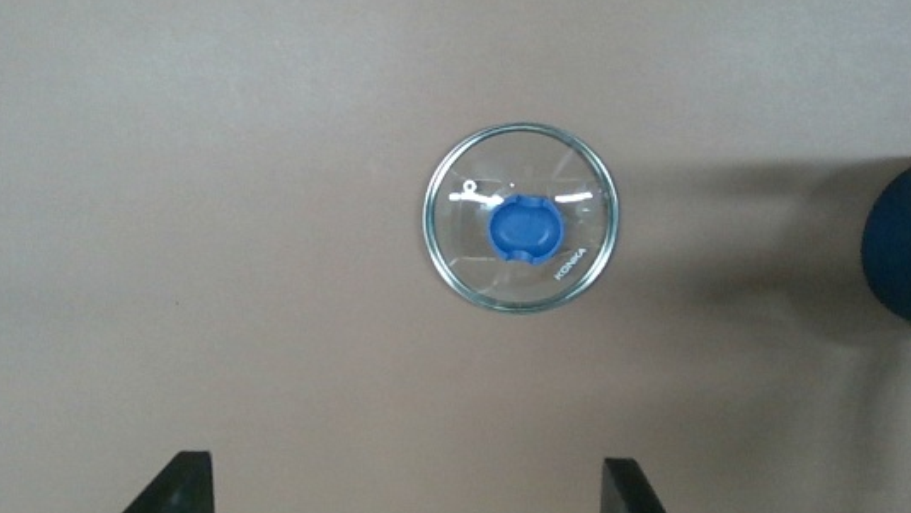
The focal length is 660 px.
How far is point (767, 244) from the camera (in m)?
0.596
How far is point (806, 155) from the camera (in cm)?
57.9
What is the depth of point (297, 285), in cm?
61.3
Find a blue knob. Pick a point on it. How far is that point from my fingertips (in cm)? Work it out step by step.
Where the fingertips would meet: pixel (408, 495), depth ≈ 16.4 cm
Blue knob: pixel (525, 222), depth ≈ 53.6 cm
Forward = object depth - fingertip depth = 53.6 - 16.4 = 37.2 cm
Right of the fingertips ≈ 7.2 cm
Down from the fingertips ≈ -8.1 cm
Straight-line distance = √(forward² + right² + down²) = √(37.2² + 7.2² + (-8.1)²) = 38.7 cm
